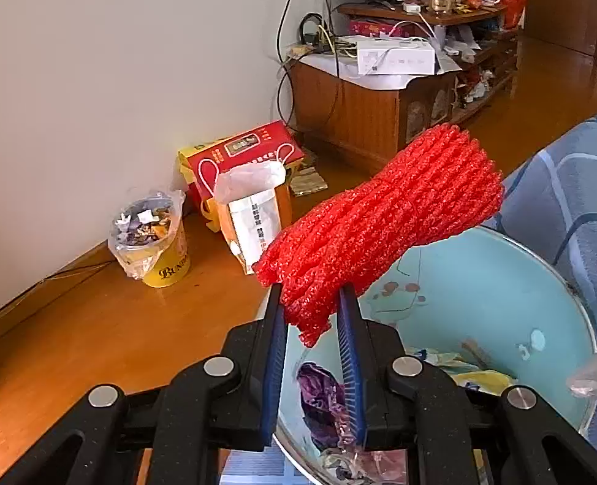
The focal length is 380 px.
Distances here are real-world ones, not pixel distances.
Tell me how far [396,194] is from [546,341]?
211 mm

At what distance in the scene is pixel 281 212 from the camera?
1021 mm

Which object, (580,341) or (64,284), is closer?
(580,341)

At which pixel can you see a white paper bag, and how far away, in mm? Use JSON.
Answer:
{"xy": [249, 216], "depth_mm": 961}

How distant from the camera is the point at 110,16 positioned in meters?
0.818

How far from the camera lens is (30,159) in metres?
0.847

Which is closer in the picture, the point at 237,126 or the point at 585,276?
the point at 585,276

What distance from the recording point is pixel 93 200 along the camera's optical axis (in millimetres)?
1047

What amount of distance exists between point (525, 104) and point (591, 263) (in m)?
2.072

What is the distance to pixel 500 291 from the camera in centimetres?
28.0

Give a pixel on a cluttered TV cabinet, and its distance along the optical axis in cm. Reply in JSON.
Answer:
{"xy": [404, 86], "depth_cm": 101.9}

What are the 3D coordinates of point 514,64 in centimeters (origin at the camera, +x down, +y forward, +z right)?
(-107.3, 187.9, 134.4)

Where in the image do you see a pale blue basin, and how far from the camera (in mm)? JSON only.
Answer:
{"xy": [524, 296], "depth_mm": 258}

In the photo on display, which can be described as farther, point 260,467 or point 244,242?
point 244,242

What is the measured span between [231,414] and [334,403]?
0.759 feet

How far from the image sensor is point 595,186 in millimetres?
277

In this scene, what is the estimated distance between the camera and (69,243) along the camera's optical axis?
104.3 cm

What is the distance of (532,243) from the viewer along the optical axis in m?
0.337

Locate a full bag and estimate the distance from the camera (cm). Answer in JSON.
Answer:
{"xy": [153, 242], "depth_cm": 96.2}

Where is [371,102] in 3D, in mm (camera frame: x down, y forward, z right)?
(-454, 1158, 238)

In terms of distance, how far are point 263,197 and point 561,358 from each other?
81.0 cm

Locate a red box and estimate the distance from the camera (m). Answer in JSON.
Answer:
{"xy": [242, 153], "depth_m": 1.111}

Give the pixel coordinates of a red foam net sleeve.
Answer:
(385, 216)
